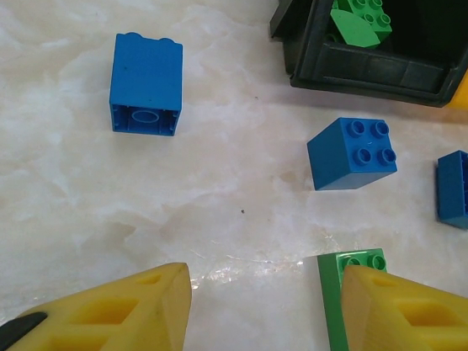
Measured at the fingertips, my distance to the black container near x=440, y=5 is 23.3 centimetres.
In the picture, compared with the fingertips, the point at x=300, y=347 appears lower.
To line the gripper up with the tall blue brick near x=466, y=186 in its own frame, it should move 14.0 centimetres to the right and 4.5 centimetres down.
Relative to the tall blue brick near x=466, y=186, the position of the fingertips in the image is lower.
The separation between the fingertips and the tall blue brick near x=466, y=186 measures 19.5 centimetres.
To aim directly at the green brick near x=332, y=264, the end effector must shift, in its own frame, down.
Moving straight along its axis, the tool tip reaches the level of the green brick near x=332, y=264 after 6.5 centimetres.
